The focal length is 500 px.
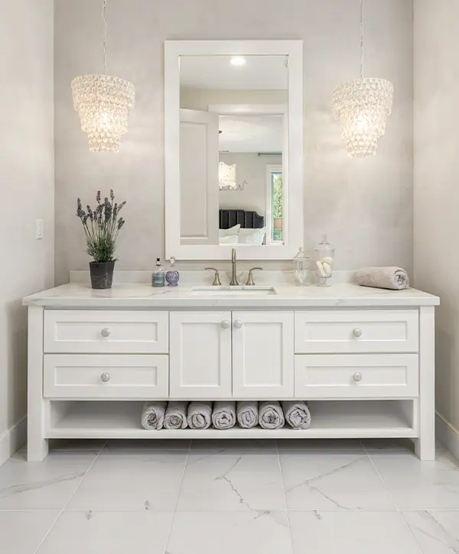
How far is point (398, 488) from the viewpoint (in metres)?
1.93

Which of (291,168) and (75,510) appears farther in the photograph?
(291,168)

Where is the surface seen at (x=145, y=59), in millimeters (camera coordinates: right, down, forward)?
(-451, -1170, 2689)

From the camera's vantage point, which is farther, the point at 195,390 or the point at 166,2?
the point at 166,2

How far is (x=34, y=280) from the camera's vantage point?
2.48 metres

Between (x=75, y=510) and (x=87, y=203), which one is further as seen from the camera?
(x=87, y=203)

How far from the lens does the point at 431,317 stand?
2166mm

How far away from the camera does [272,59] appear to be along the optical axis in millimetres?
2664

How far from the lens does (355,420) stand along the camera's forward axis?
2.29 m

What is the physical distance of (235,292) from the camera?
2574 millimetres

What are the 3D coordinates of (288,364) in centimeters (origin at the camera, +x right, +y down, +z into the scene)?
(25, 38, 216)

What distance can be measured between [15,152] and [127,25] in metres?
0.98

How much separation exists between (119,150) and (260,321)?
126 cm

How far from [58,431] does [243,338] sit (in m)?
0.91

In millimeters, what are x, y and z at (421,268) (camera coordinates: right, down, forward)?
(1009, -44, 2619)

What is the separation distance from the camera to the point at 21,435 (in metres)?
2.34

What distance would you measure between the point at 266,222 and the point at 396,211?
0.71m

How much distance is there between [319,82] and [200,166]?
0.78 metres

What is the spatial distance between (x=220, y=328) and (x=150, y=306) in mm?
319

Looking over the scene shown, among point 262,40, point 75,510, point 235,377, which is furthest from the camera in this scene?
point 262,40

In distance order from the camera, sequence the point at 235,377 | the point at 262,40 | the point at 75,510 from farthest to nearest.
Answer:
the point at 262,40 > the point at 235,377 > the point at 75,510

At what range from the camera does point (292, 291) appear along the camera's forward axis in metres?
2.37

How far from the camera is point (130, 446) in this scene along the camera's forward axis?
2330mm
